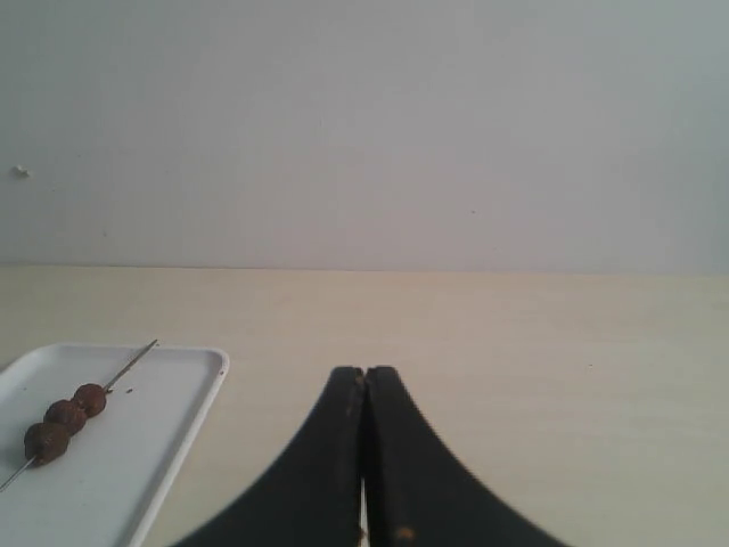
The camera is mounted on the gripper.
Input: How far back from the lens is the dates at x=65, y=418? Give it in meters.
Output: 0.413 m
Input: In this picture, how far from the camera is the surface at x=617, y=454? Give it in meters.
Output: 0.399 m
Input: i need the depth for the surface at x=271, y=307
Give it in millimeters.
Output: 587 mm
